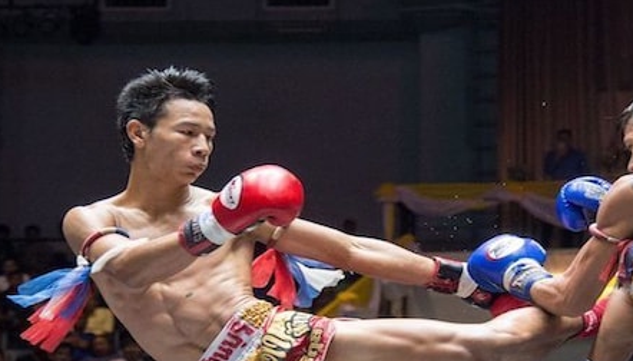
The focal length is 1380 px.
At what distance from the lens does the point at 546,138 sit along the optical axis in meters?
13.3

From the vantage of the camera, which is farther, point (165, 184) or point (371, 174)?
point (371, 174)

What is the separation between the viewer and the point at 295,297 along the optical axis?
332 cm

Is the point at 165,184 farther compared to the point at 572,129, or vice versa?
the point at 572,129

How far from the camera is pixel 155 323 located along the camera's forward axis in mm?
3044

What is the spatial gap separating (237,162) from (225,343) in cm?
1151

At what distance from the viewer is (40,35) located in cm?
1479

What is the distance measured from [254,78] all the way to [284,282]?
11711 millimetres

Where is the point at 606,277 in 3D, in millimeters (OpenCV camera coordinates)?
(591, 196, 2781)

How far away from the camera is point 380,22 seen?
14.4 m

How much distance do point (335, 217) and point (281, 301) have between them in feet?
35.9

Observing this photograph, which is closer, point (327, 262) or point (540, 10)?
point (327, 262)

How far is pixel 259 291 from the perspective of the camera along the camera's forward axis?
3411mm

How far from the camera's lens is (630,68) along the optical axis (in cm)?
1323

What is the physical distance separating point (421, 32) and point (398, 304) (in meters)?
5.53

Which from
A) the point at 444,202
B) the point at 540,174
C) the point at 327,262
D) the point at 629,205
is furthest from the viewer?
the point at 540,174

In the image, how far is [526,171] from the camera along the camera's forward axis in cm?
1300

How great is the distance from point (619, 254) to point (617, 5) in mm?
10963

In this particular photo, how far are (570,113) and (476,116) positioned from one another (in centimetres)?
102

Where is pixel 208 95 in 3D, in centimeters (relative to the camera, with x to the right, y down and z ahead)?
(-26, -21, 341)

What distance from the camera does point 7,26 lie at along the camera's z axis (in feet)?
47.0

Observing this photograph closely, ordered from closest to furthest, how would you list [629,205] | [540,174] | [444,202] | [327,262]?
1. [629,205]
2. [327,262]
3. [444,202]
4. [540,174]

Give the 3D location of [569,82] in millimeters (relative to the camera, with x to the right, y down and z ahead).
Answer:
(2460, -953, 13405)
